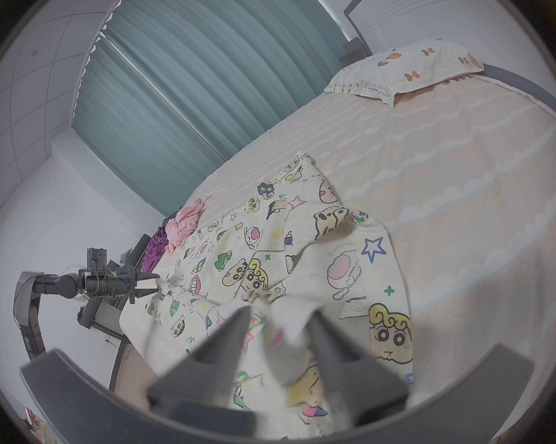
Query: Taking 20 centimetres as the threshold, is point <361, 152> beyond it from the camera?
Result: yes
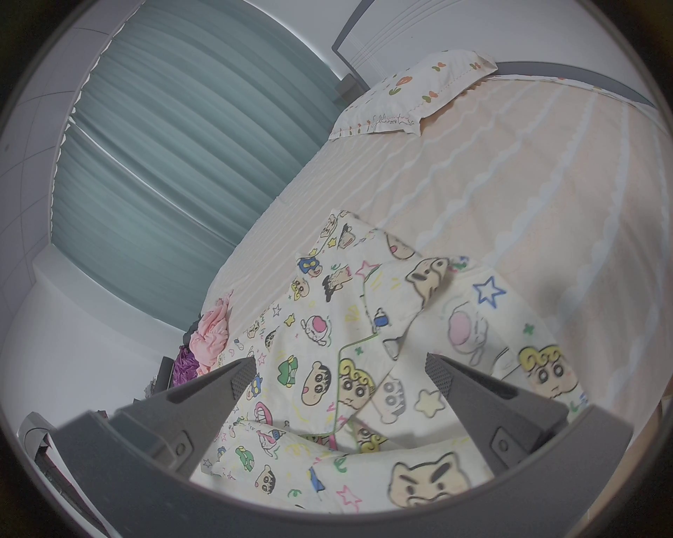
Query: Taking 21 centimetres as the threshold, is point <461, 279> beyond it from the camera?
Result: no
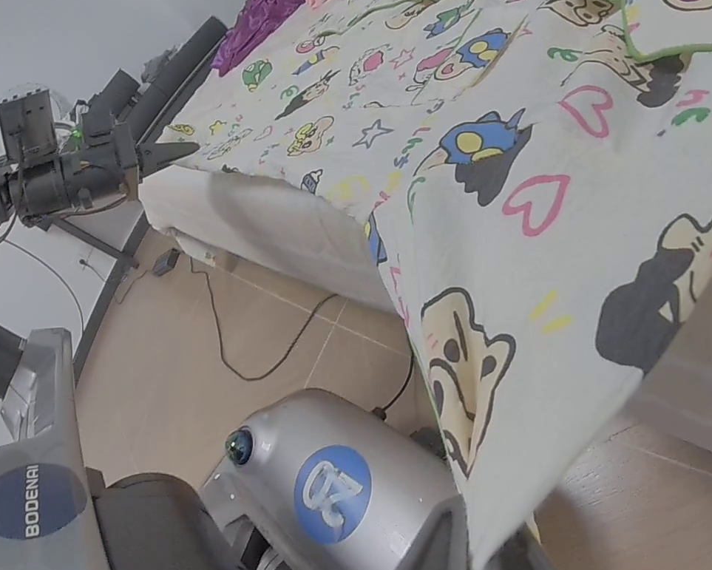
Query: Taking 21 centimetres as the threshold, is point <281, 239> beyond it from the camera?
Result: yes
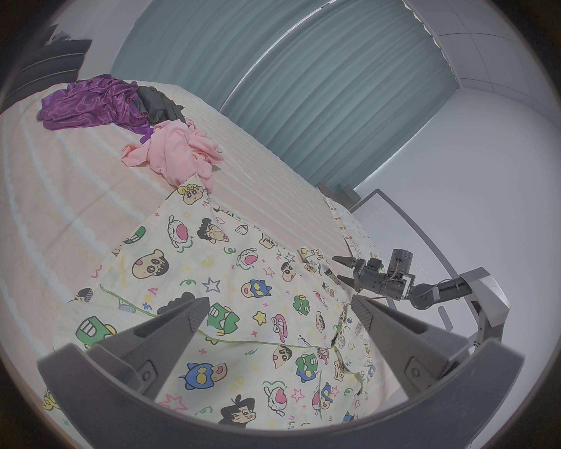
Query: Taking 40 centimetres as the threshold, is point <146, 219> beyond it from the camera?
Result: no
